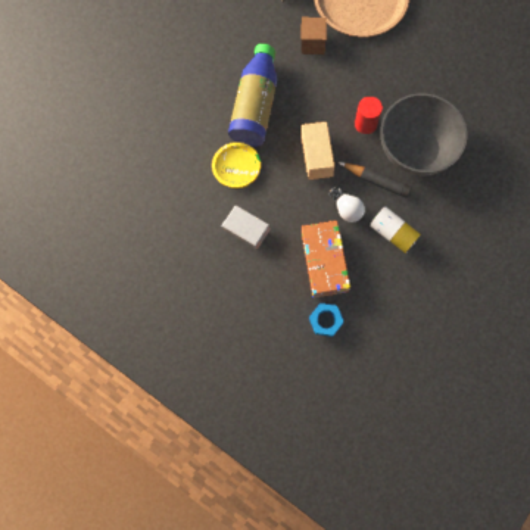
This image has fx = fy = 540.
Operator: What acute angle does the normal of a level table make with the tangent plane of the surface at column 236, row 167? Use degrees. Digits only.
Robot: 90
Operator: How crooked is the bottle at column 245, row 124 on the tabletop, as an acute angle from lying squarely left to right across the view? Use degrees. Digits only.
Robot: 79
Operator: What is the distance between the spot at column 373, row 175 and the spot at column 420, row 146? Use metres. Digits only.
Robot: 0.089
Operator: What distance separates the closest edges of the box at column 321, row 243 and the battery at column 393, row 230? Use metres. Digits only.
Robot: 0.046
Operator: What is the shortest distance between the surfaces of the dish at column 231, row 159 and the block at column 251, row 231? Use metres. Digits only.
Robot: 0.031
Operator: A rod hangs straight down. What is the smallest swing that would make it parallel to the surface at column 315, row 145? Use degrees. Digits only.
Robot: 90
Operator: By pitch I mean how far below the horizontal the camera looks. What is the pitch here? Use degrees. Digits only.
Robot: 76
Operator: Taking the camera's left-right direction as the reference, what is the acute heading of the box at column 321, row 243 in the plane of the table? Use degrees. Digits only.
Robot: 81
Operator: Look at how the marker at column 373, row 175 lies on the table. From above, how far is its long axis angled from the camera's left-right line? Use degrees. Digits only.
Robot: 26
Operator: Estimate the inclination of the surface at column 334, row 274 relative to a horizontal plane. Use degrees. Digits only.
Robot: 0
